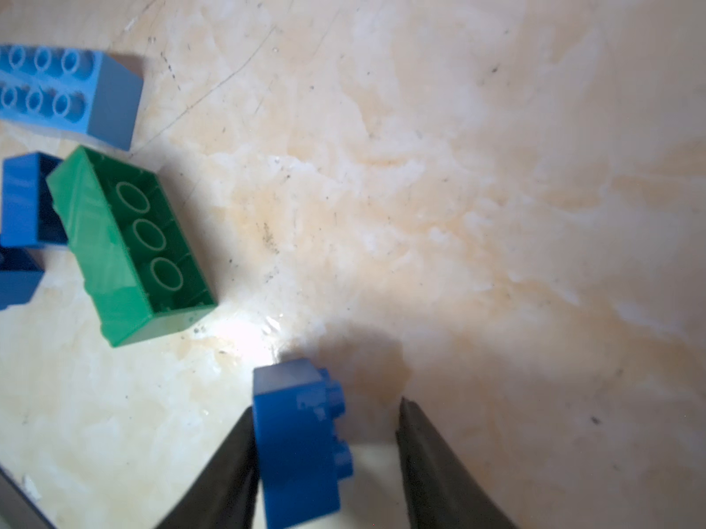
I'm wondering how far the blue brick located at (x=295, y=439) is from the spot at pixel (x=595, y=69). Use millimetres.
In the real scene, the spot at pixel (x=595, y=69) and the blue brick located at (x=295, y=439) are separated by 133 mm, point to point.
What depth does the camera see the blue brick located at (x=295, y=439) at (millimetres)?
Along the camera's viewing axis, the blue brick located at (x=295, y=439) is 74 mm out.
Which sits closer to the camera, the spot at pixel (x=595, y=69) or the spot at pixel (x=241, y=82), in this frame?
Measured from the camera, the closer of the spot at pixel (x=595, y=69) and the spot at pixel (x=241, y=82) is the spot at pixel (x=595, y=69).
